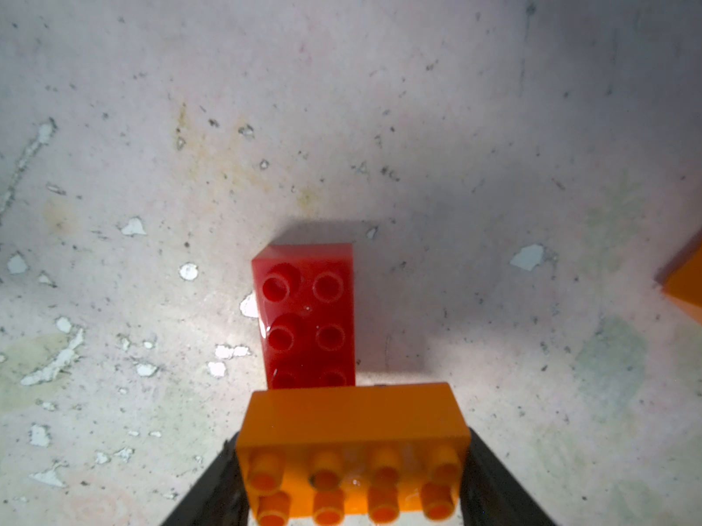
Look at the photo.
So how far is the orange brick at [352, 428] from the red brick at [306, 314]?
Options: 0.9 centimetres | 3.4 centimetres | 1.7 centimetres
3.4 centimetres
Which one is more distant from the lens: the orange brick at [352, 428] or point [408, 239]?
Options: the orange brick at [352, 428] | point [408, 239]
point [408, 239]
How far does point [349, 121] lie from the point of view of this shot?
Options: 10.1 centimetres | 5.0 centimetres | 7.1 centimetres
10.1 centimetres
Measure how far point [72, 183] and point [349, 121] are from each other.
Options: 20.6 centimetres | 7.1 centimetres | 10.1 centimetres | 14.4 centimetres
10.1 centimetres
